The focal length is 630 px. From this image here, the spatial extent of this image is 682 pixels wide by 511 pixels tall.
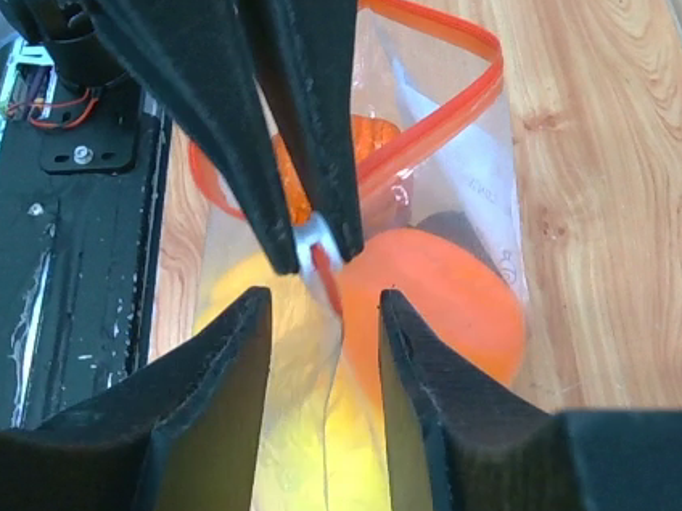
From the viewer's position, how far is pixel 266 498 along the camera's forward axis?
0.248m

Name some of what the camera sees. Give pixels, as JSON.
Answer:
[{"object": "orange-red zipper", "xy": [452, 100]}]

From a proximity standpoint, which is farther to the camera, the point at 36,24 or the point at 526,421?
the point at 36,24

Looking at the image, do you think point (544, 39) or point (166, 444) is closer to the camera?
point (166, 444)

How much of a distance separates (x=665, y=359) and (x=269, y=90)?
35.8 centimetres

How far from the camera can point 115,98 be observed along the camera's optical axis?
19.09 inches

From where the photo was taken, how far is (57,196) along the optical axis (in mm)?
455

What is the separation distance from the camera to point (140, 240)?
0.441 meters

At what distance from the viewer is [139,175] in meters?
0.462

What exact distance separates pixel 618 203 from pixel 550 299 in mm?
92

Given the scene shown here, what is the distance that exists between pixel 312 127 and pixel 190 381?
5.6cm

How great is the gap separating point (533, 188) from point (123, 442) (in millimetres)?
422

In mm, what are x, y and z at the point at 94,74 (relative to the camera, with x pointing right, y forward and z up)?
(-186, 465, 136)

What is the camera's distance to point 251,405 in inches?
4.71

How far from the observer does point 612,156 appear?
45.2 cm

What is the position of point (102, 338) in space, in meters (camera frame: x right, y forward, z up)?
(-0.156, 0.414, -0.054)

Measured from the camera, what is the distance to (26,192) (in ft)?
1.501

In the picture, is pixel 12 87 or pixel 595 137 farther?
pixel 12 87
